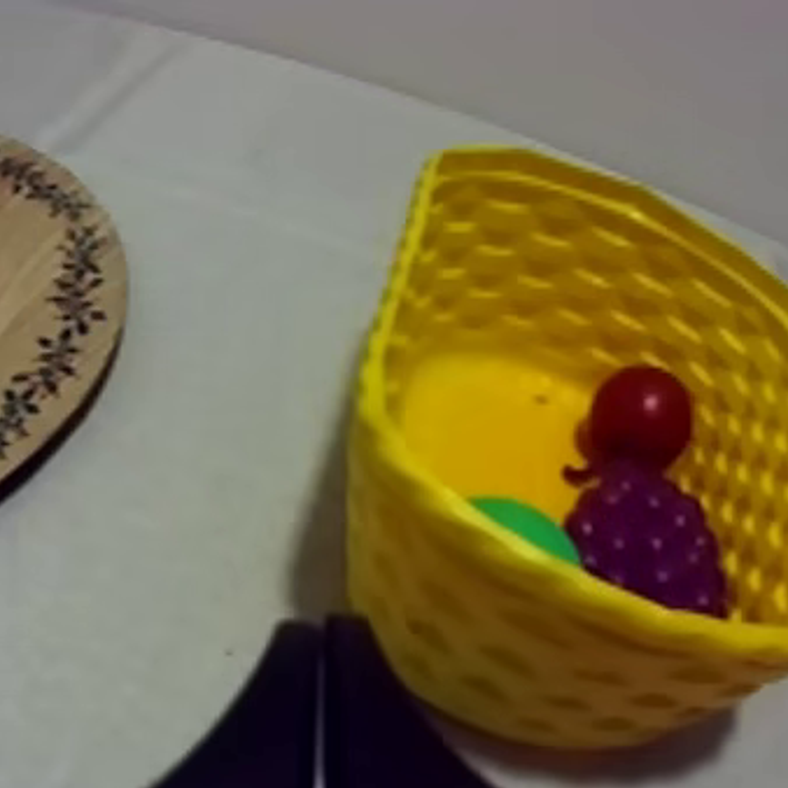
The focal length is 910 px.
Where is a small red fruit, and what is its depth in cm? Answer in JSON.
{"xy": [637, 413], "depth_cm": 36.1}
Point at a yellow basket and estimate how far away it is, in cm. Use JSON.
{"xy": [597, 642], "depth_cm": 22.0}
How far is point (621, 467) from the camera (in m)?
0.35
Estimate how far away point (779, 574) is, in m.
0.30
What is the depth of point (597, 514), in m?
0.32
